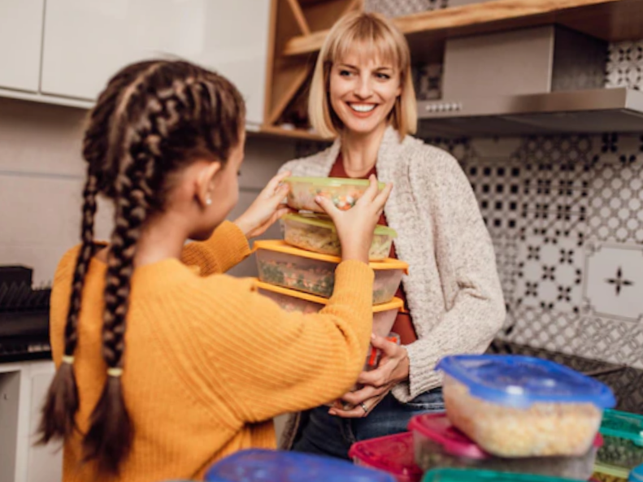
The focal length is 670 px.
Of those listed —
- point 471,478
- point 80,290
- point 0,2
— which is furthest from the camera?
point 0,2

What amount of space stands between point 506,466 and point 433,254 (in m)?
0.68

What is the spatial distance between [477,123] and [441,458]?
130 centimetres

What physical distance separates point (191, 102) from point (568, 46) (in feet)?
4.46

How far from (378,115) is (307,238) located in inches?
18.8

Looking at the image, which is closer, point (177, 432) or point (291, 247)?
point (177, 432)

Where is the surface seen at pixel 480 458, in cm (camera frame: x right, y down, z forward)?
(16, 23, 69)

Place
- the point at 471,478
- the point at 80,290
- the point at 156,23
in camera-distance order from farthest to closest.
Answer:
the point at 156,23, the point at 80,290, the point at 471,478

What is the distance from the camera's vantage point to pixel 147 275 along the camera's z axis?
77 centimetres

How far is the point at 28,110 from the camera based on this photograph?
7.05 ft

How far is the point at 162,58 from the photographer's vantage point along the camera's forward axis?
0.86 m

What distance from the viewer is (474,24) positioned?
1.82 metres

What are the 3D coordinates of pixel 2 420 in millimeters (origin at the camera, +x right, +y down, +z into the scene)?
(-824, 465, 1740)

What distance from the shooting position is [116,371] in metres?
0.74

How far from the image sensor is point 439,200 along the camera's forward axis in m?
1.32

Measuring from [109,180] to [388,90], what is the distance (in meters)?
0.80

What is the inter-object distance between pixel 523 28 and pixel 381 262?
108cm

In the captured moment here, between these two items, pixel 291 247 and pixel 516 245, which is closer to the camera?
pixel 291 247

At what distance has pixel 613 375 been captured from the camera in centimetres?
180

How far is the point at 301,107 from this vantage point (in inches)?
102

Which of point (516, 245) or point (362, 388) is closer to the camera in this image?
point (362, 388)

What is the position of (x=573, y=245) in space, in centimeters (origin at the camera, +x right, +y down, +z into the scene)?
(75, 1, 200)

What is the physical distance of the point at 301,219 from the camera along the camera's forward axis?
1080 millimetres
